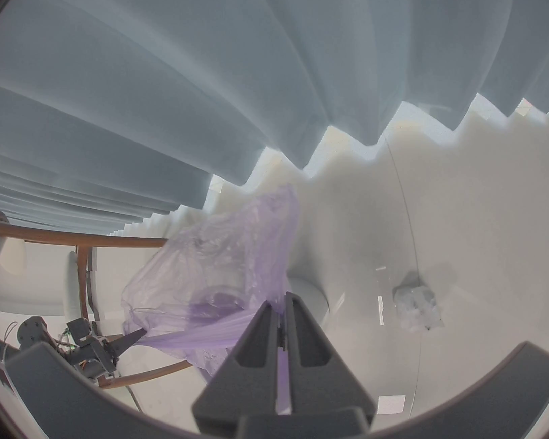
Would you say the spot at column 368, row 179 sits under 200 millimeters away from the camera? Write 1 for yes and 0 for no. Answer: 0
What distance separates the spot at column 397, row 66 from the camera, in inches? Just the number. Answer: 6.5
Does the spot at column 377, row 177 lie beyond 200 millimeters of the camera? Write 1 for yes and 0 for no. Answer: 1
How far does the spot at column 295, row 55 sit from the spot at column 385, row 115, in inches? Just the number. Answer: 7.6
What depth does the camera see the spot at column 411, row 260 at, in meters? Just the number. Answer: 0.304
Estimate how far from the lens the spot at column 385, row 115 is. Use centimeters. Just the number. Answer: 25.6
